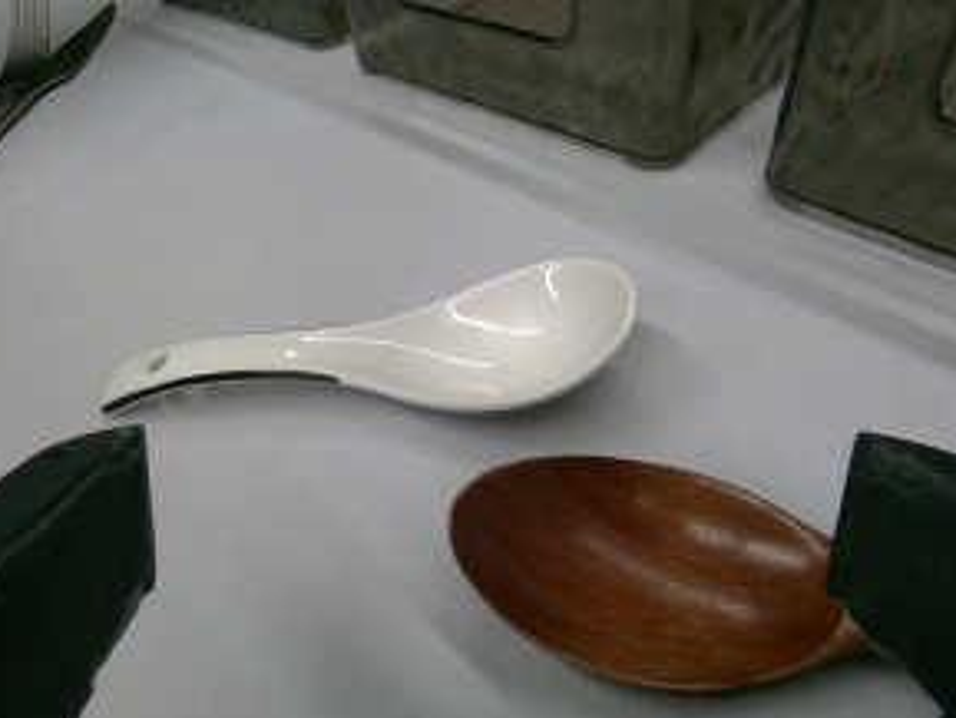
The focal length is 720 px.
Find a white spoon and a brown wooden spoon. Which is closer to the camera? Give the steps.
White spoon: at (487, 352), depth ~ 16.4 cm
Brown wooden spoon: at (633, 560), depth ~ 12.4 cm
Compare the depths: 12.4 < 16.4
Answer: brown wooden spoon
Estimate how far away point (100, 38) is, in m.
0.372
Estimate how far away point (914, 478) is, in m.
0.073
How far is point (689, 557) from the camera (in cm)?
12.4
